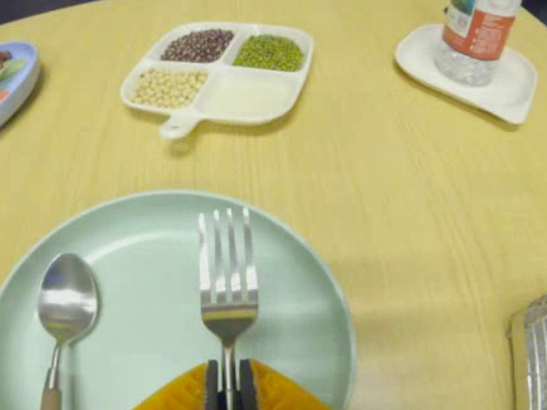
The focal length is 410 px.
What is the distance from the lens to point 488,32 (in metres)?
0.285

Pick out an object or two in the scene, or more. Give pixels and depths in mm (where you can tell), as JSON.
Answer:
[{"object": "spoon", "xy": [62, 333], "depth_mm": 198}, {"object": "fork", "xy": [228, 283]}, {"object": "pale green plate", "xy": [143, 233], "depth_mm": 247}]

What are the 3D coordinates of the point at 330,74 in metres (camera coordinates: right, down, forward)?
(0.056, -0.143, 0.372)

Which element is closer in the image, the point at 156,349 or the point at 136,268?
the point at 156,349

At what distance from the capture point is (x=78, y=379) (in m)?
0.188

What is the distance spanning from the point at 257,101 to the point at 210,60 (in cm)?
8.6

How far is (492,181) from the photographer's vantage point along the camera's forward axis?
0.278 metres

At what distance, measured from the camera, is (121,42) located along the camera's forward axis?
1.446 feet

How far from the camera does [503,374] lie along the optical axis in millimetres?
184

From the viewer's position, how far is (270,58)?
36.8 cm

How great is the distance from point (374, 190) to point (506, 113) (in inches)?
6.56

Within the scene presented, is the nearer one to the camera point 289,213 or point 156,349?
point 156,349

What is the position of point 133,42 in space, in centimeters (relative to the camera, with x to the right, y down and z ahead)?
(-16.8, -22.8, 43.7)

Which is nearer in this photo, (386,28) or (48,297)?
(48,297)

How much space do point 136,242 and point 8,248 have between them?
0.106 meters

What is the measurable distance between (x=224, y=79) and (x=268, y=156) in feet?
0.347

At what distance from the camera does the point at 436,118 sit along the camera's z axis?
0.327 m

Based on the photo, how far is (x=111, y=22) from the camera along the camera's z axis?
483mm
